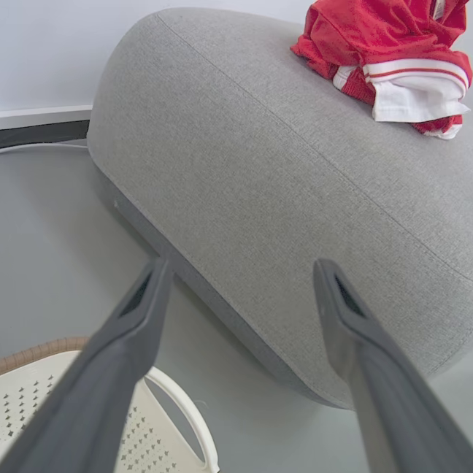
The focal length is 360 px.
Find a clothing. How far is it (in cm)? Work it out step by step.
Location: (384, 42)
Endpoints: (313, 70), (471, 70)
Span in pixels = 471 - 313 = 158 px
Actual span: about 17.6 cm
Distance = focal length * actual span / span in pixels = 360 * 17.6 / 158 = 40.1 cm
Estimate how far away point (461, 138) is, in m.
0.512
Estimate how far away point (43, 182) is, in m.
0.583
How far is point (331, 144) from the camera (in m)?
0.365
